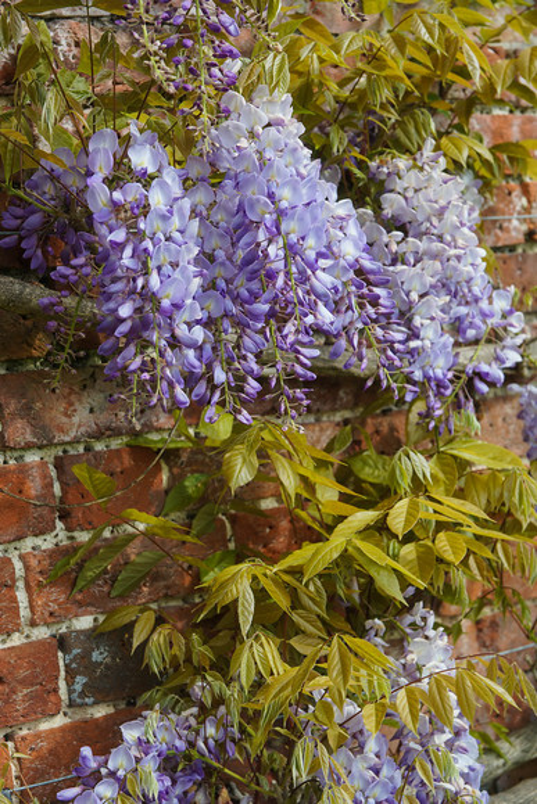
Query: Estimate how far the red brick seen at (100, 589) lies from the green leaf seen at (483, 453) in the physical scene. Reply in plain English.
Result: Straight-line distance, the green leaf seen at (483, 453) to the red brick seen at (100, 589): 1.6 feet.
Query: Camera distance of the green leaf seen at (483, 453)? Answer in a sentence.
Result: The green leaf seen at (483, 453) has a depth from the camera of 6.2 feet.
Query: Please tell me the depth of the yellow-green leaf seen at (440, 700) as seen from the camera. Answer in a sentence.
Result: By my estimate, the yellow-green leaf seen at (440, 700) is 5.2 feet from the camera.
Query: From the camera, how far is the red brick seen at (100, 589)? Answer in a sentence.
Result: From the viewpoint of this photo, the red brick seen at (100, 589) is 5.8 feet away.
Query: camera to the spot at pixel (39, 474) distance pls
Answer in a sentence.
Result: From the lens, the spot at pixel (39, 474) is about 5.7 feet away.
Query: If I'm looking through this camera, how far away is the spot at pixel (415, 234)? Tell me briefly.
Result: The depth of the spot at pixel (415, 234) is 6.1 feet.
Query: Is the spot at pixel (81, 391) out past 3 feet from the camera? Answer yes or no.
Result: yes
